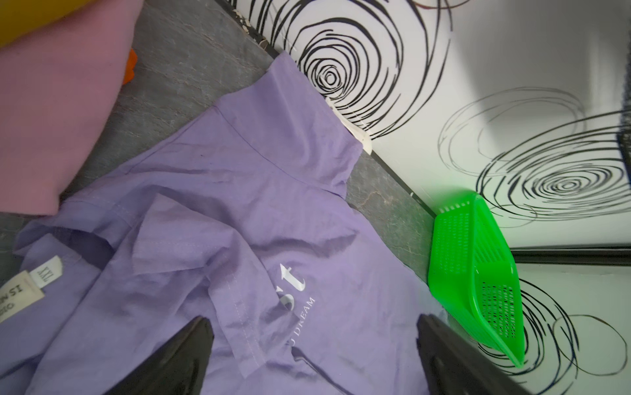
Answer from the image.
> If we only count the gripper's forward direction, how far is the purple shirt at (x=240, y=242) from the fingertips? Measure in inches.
4.9in.
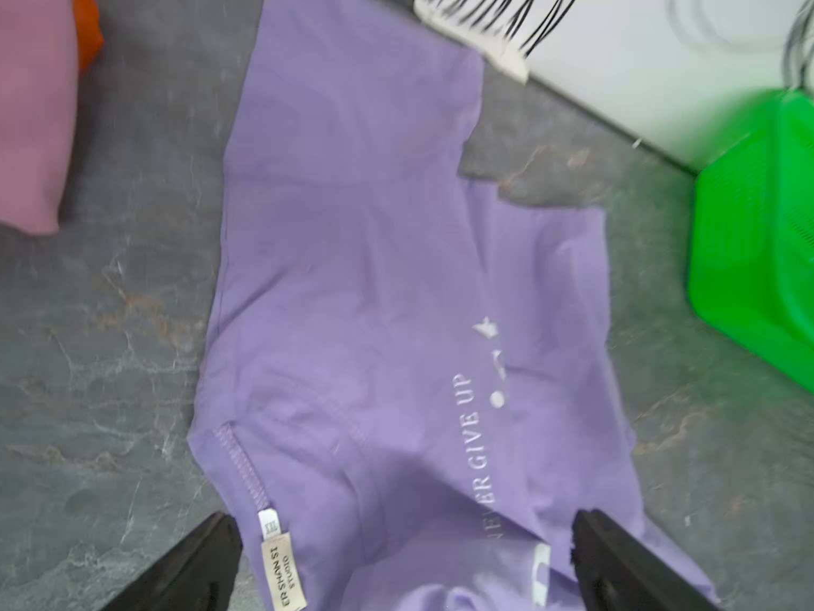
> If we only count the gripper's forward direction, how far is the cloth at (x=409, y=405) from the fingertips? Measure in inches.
5.9in.
